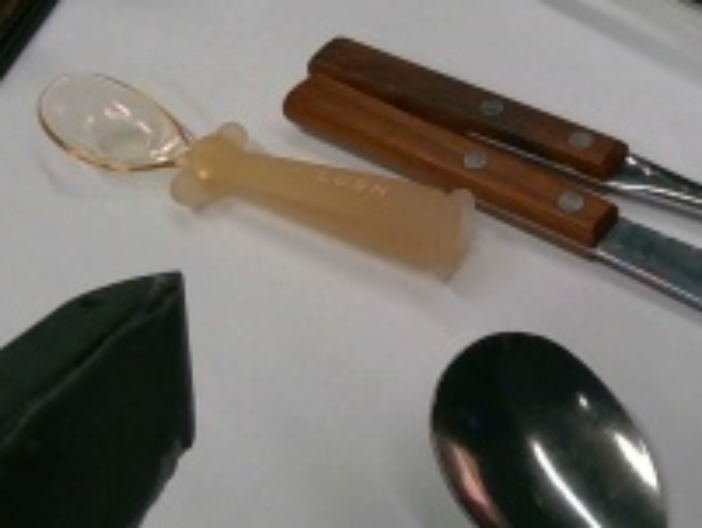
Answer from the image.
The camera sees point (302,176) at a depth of 7.5 in.
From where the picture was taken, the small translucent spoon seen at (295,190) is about 7.5 in away.
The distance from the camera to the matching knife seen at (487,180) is 7.1 in.
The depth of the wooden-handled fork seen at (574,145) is 7.1 in.
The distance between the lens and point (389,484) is 5.7 in.
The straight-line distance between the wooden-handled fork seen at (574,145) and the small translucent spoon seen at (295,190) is 2.7 in.
